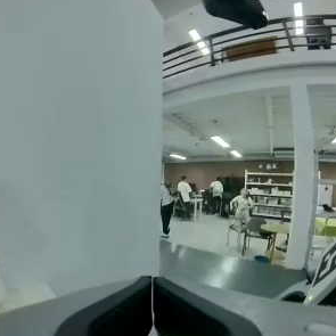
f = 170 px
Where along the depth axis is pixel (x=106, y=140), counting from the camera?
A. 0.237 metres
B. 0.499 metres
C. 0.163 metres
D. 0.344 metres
B. 0.499 metres

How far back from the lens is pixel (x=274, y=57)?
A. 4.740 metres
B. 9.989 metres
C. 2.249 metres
C. 2.249 metres

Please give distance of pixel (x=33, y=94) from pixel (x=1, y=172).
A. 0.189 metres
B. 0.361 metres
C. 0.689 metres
A. 0.189 metres

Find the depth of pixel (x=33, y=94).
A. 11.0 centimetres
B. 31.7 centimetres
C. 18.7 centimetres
B. 31.7 centimetres

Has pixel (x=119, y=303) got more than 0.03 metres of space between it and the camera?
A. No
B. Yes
B. Yes

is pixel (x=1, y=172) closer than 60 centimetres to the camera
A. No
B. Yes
B. Yes

